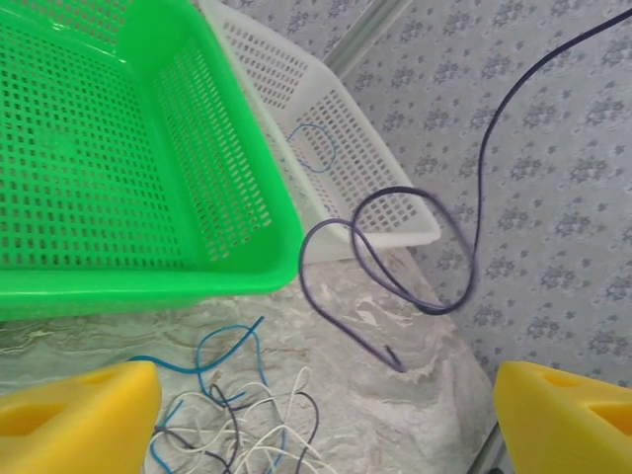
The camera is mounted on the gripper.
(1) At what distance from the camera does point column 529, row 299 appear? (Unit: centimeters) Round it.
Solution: About 64 cm.
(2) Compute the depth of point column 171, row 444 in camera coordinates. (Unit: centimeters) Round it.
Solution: About 24 cm.
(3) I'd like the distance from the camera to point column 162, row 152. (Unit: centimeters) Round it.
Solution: About 38 cm.
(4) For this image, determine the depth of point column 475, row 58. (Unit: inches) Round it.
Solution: About 27 in.
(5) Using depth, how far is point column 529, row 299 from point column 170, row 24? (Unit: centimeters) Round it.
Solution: About 65 cm.
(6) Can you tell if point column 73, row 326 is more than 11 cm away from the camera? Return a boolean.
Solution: True
